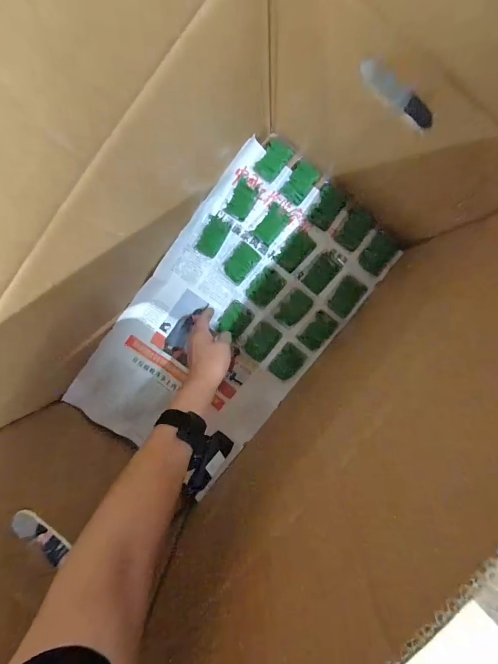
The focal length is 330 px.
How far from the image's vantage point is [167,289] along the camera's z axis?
1.883 ft

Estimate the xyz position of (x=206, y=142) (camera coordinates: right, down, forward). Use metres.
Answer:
(-0.052, -0.235, 0.412)

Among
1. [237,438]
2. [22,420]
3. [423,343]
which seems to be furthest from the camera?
[237,438]

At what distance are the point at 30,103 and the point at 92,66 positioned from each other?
0.169 feet

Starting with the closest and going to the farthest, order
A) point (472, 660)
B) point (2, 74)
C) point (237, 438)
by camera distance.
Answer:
point (2, 74), point (237, 438), point (472, 660)

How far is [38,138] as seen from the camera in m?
0.221

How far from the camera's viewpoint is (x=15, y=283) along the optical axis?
29.2cm

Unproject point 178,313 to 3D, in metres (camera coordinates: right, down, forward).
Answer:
(-0.124, -0.033, 0.585)

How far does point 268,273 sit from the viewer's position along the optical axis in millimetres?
557

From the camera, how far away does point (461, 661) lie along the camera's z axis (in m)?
1.147

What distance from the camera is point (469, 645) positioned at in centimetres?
115.6

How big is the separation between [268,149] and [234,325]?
29.5 centimetres

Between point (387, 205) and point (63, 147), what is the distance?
441 mm

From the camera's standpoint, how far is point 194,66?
11.55 inches

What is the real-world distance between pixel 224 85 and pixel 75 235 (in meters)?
0.224

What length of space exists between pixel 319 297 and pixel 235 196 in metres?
0.218

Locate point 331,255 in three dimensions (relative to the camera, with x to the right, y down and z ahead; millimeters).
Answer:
(134, -124, 537)

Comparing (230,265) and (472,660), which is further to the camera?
(472,660)

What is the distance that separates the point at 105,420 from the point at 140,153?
1.392 feet

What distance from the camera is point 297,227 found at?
546mm

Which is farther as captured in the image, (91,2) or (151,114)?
(151,114)

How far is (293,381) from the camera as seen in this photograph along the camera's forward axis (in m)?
0.579

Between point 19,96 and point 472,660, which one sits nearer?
point 19,96
